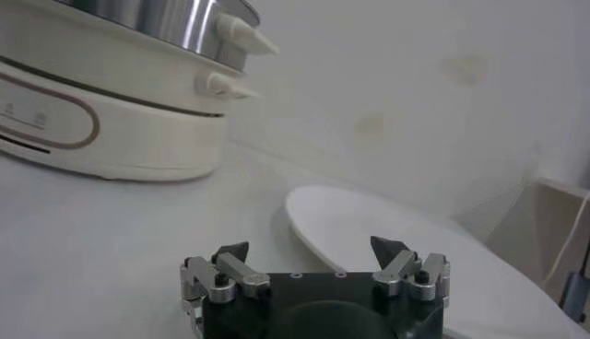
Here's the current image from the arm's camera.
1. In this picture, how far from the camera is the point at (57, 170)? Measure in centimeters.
The camera is 29.9 centimeters from the point at (57, 170).
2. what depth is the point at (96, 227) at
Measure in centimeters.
The depth is 23.7 centimeters.
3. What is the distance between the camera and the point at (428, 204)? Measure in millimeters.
Roughly 698 millimeters.
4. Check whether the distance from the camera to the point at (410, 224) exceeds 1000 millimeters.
Nope.
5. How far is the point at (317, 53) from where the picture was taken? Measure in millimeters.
The depth is 655 millimeters.
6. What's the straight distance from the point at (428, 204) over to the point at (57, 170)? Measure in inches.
About 26.6 inches.
